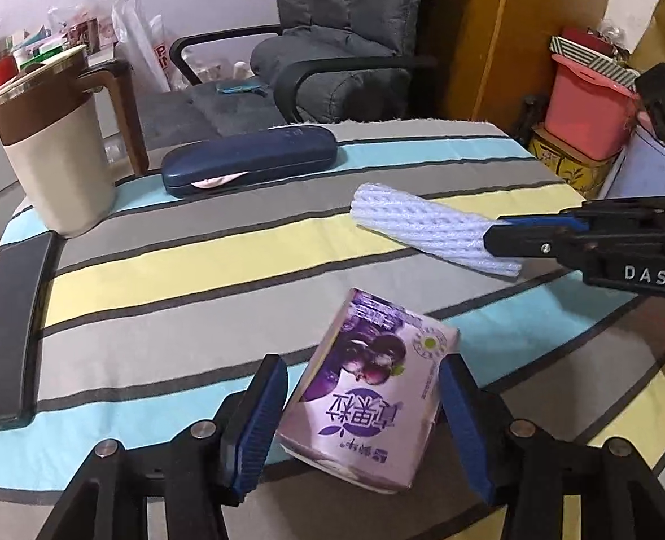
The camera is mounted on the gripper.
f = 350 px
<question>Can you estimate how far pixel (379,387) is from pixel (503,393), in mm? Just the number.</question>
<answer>85</answer>
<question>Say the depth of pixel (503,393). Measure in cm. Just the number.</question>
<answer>15.1</answer>
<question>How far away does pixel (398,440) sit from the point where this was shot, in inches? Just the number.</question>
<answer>3.9</answer>
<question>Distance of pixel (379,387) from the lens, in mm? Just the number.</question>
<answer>109</answer>
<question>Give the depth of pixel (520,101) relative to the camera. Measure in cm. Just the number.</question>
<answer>62.7</answer>
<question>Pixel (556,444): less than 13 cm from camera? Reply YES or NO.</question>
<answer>YES.</answer>
